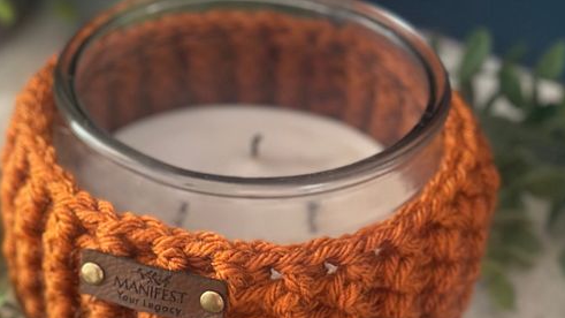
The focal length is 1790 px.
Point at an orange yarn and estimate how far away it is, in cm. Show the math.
Position in the image: (281, 295)
Edge pixels: (5, 226), (478, 267)
Size in the image = sqrt((478 - 5)^2 + (267 - 226)^2) = 475 px
Physical size: about 11.7 cm
Distance = focal length * physical size / size in the image = 1790 * 11.7 / 475 = 44.1 cm
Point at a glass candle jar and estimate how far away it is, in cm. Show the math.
Position in the image: (250, 111)
Edge pixels: (56, 100), (443, 118)
Size in the image = sqrt((443 - 56)^2 + (118 - 100)^2) = 387 px
Physical size: about 10.8 cm
Distance = focal length * physical size / size in the image = 1790 * 10.8 / 387 = 50.0 cm
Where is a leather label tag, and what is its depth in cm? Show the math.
Position in the image: (153, 288)
Edge pixels: (79, 270), (226, 308)
Size in the image = sqrt((226 - 79)^2 + (308 - 270)^2) = 152 px
Physical size: about 3.6 cm
Distance = focal length * physical size / size in the image = 1790 * 3.6 / 152 = 42.4 cm
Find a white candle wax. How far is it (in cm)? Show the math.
Position in the image: (246, 160)
Edge pixels: (60, 153), (412, 188)
Size in the image = sqrt((412 - 60)^2 + (188 - 153)^2) = 354 px
Physical size: about 9.1 cm
Distance = focal length * physical size / size in the image = 1790 * 9.1 / 354 = 46.0 cm
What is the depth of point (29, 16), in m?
0.636
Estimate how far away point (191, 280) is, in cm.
41.7
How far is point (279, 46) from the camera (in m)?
0.514
